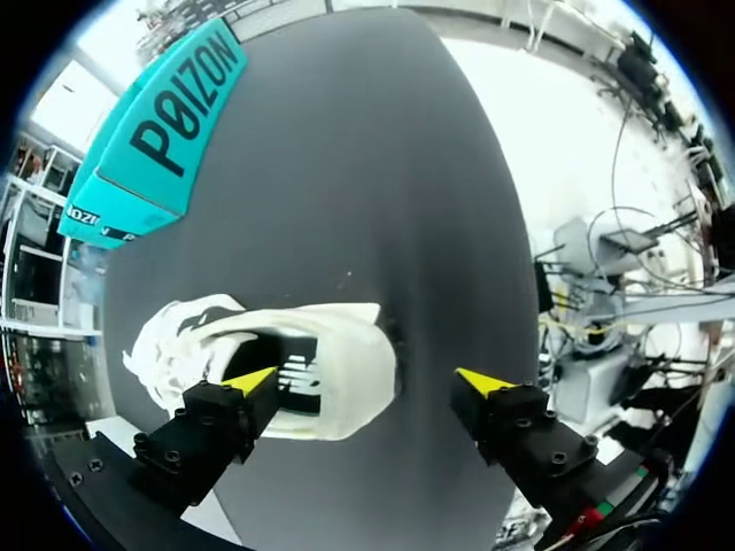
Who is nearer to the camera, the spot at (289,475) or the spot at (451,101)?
spot at (289,475)

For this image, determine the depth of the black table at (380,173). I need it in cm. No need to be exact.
22

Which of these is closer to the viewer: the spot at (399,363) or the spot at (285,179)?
spot at (399,363)

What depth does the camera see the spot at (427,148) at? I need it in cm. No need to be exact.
22

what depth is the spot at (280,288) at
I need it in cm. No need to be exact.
22

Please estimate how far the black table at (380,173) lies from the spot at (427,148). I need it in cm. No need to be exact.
6

